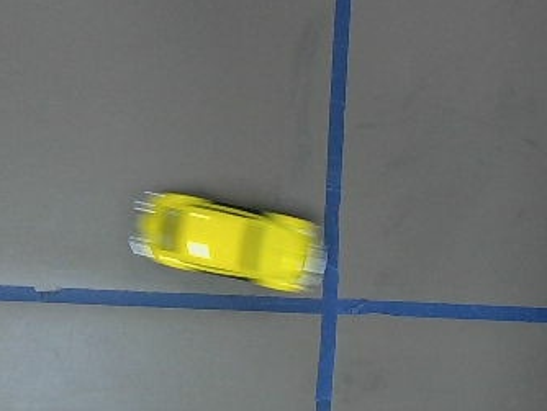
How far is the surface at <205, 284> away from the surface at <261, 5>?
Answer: 0.184 m
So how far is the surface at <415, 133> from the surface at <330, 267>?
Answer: 0.105 m
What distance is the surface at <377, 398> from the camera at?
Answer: 0.495 m
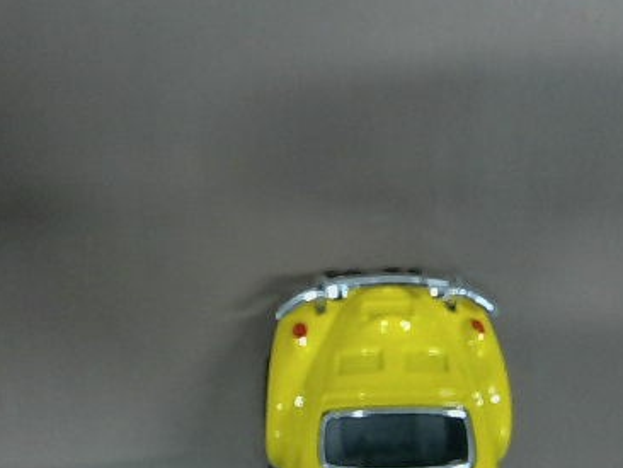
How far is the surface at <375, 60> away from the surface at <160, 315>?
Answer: 0.067 m
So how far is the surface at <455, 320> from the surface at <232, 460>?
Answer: 0.061 m
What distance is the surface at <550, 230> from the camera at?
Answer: 0.163 m
